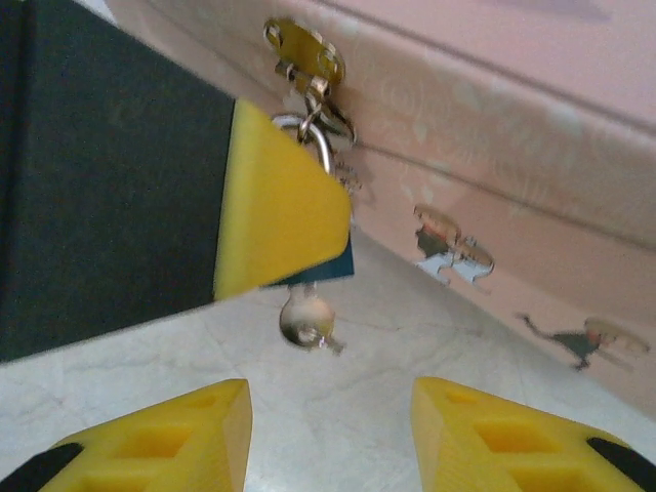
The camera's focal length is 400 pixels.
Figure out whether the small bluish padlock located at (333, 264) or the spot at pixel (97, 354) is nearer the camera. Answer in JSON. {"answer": "small bluish padlock located at (333, 264)"}
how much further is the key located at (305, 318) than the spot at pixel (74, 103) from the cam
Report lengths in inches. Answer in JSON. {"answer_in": 1.6}
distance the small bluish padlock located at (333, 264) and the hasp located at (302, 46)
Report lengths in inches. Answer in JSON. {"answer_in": 2.0}
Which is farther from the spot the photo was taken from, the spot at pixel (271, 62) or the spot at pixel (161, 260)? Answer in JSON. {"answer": "spot at pixel (271, 62)"}
